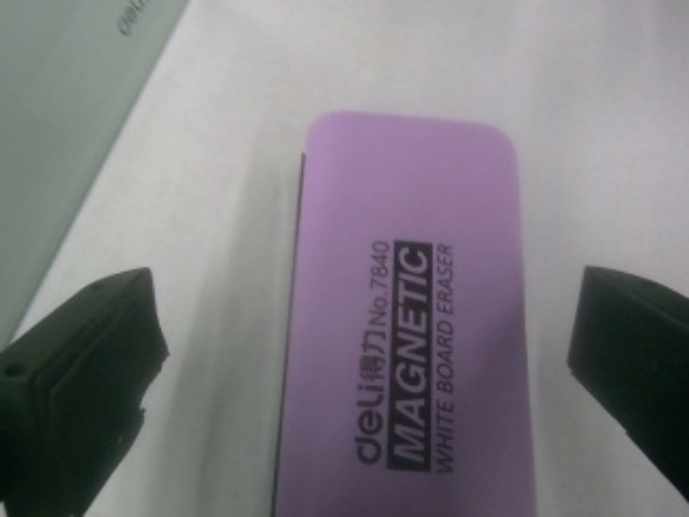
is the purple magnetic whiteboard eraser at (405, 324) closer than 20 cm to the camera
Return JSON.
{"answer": true}
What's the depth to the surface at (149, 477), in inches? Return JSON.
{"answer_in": 4.2}
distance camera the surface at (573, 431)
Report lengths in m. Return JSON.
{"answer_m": 0.123}
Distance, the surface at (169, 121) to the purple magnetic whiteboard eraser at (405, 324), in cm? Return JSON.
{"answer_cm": 9.1}
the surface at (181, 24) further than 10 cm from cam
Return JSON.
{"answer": true}
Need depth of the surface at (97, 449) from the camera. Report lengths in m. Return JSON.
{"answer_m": 0.066}
